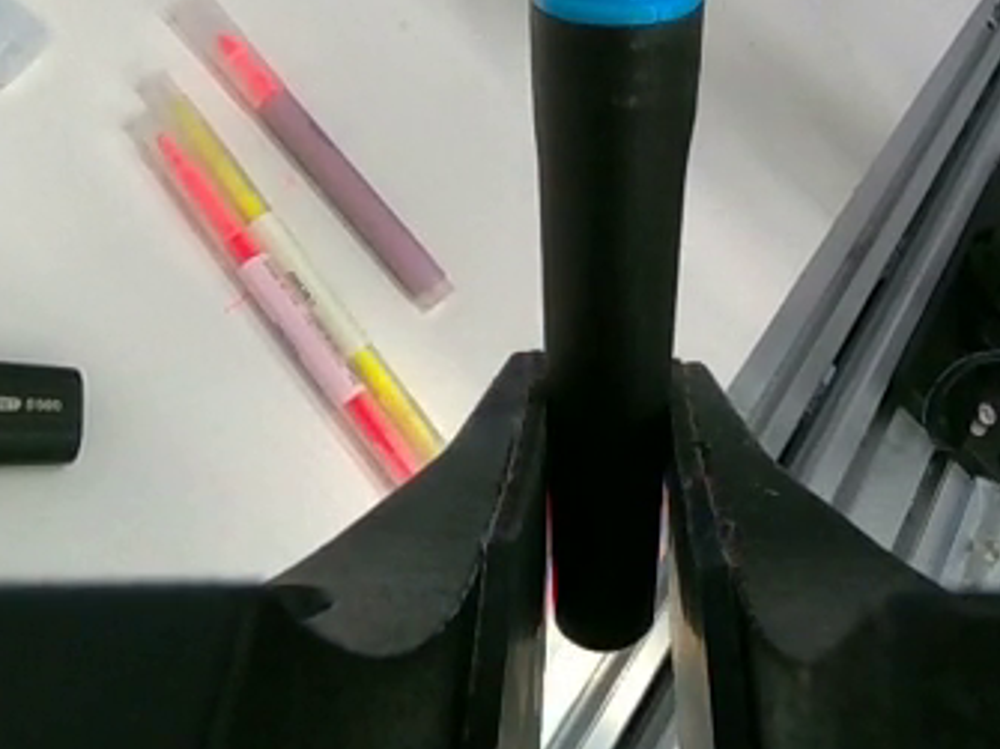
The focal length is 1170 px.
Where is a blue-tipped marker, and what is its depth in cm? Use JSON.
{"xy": [616, 267], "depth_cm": 11.3}
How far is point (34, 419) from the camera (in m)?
0.269
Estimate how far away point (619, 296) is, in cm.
11.4
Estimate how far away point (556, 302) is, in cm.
11.8
